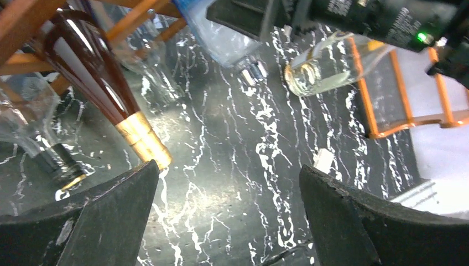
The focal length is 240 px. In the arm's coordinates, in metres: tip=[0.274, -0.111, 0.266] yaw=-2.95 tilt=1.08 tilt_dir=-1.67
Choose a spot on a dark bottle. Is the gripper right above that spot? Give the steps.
Dark bottle: pixel (69, 41)
Spot straight below the gripper: (152, 165)
Offset right in the picture ≈ -0.100 m
Offset up in the picture ≈ 0.102 m
Picture right, in the arm's axes = (cos(yaw), sin(yaw)) = (cos(-2.95), sin(-2.95)) = (-0.982, -0.190)
Picture up, in the arm's axes = (-sin(yaw), cos(yaw)) = (0.190, -0.982)
Move = offset right × picture right + offset up × picture up = -0.100 × (-0.982, -0.190) + 0.102 × (0.190, -0.982) = (0.118, -0.081) m
New position = tip + move = (0.274, -0.111) + (0.118, -0.081) = (0.392, -0.192) m
Distance to move = √(0.118² + (-0.081)²) = 0.143 m
Lined up (within 0.02 m)? 0.143 ≥ 0.02, so no
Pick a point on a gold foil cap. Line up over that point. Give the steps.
Gold foil cap: pixel (134, 128)
Spot straight below the gripper: (152, 165)
Offset right in the picture ≈ -0.043 m
Offset up in the picture ≈ 0.034 m
Picture right, in the arm's axes = (cos(yaw), sin(yaw)) = (cos(-2.95), sin(-2.95)) = (-0.982, -0.190)
Picture up, in the arm's axes = (-sin(yaw), cos(yaw)) = (0.190, -0.982)
Move = offset right × picture right + offset up × picture up = -0.043 × (-0.982, -0.190) + 0.034 × (0.190, -0.982) = (0.049, -0.025) m
New position = tip + move = (0.274, -0.111) + (0.049, -0.025) = (0.323, -0.136) m
Distance to move = √(0.049² + (-0.025)²) = 0.055 m
Lined up before the move (within 0.02 m)? 0.055 ≥ 0.02, so no
